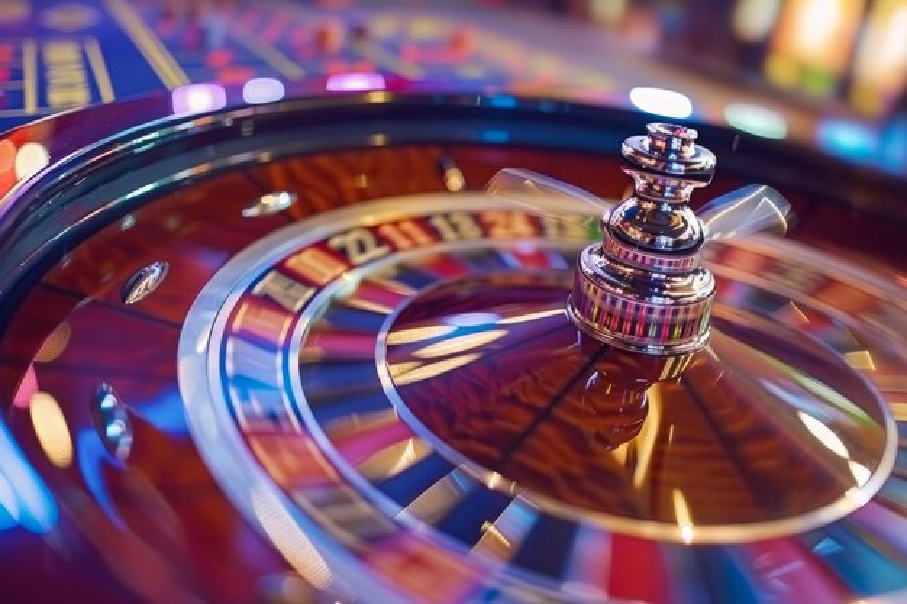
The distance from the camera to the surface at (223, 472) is 0.759 metres.
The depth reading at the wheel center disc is 0.846 metres.
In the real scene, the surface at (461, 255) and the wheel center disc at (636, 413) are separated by 0.306 metres, point to point.
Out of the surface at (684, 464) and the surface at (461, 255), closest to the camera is the surface at (684, 464).
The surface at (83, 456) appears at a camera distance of 0.759 metres.
